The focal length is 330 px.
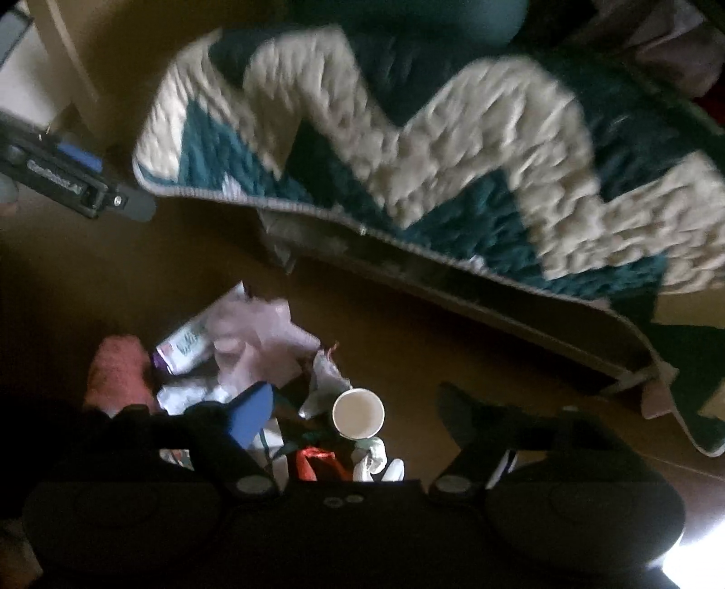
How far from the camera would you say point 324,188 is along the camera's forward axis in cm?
29.3

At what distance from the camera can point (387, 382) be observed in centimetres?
45.0

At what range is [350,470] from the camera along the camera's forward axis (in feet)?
1.263

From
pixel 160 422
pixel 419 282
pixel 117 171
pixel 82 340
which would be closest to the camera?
pixel 160 422

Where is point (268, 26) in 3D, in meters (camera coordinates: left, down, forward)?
(0.074, -0.237, 0.205)

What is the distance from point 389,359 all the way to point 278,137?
0.318m

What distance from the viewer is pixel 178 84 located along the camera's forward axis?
23.4cm

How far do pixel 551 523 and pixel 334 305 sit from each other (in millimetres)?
473

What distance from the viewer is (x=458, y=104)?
16.5 cm

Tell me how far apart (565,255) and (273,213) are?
344 mm

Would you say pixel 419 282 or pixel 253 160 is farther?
pixel 419 282

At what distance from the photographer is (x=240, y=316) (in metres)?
0.401

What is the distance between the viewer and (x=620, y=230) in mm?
173

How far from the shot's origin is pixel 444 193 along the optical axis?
22.8 centimetres

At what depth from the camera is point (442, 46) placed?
0.162m

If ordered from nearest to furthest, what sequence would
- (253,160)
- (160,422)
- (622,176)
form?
(160,422), (622,176), (253,160)

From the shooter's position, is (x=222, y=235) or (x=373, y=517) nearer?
(x=373, y=517)

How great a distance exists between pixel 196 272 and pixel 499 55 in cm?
56.1

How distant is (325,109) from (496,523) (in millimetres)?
239

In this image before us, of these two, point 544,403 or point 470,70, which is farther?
point 544,403

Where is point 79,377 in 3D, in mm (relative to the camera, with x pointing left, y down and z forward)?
(539, 137, 483)

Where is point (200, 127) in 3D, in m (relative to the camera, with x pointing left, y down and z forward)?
(0.154, -0.178, 0.276)

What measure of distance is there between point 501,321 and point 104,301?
710 millimetres
